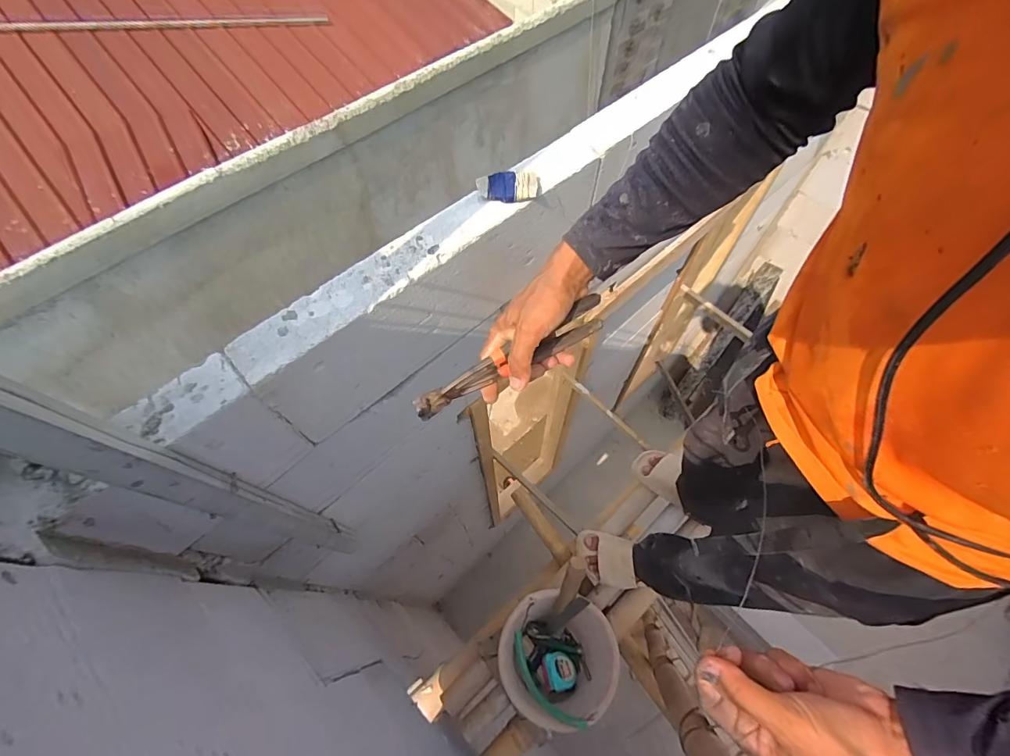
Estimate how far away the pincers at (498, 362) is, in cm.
46.6
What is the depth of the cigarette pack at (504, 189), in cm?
63.7
